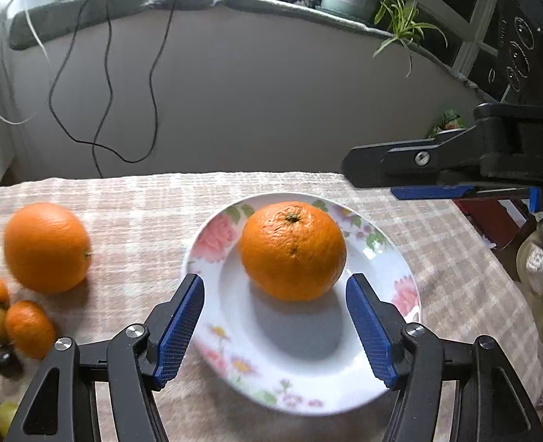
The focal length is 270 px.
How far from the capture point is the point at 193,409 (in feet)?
0.424

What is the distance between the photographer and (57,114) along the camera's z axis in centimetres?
36.4

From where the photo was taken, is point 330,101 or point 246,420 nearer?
point 246,420

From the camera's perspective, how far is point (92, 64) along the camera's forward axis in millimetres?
329

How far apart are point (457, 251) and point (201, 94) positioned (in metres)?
0.516

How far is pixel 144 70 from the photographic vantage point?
1.255ft

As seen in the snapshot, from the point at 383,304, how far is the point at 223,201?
196 millimetres

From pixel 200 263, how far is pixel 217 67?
0.417 metres

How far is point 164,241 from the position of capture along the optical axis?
211 mm

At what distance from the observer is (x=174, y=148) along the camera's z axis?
53.9 centimetres

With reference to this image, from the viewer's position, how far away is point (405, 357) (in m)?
0.067

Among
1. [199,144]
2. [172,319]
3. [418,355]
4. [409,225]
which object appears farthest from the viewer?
[199,144]

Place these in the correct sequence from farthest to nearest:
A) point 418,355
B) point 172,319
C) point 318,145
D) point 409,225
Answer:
point 318,145, point 409,225, point 172,319, point 418,355

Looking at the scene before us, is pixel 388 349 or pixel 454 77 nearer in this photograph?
pixel 388 349

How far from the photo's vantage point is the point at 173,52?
383mm

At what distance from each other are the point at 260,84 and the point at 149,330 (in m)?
0.518

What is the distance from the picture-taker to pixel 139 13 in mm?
301

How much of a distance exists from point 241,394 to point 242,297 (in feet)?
0.228

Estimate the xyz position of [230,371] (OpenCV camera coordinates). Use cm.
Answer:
(-2.2, 8.1, 12.6)

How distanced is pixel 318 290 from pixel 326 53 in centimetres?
50.7

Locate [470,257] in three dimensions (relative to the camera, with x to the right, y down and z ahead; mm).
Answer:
(269, 53, 284)

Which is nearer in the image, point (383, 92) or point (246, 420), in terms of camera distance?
point (246, 420)

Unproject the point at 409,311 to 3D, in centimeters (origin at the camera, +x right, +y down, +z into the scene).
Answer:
(10.6, 7.1, 17.8)
